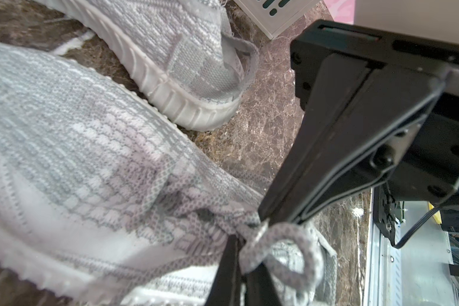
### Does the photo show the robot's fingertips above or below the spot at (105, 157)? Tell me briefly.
In the photo, the robot's fingertips are below the spot at (105, 157).

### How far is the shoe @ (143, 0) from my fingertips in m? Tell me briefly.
approx 0.125 meters

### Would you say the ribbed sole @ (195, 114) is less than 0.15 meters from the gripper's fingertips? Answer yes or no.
Yes.

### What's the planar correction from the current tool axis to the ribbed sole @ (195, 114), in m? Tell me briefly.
It's 0.034 meters left and 0.034 meters up.

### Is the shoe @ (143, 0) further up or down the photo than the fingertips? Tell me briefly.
In the photo, the shoe @ (143, 0) appears further up.

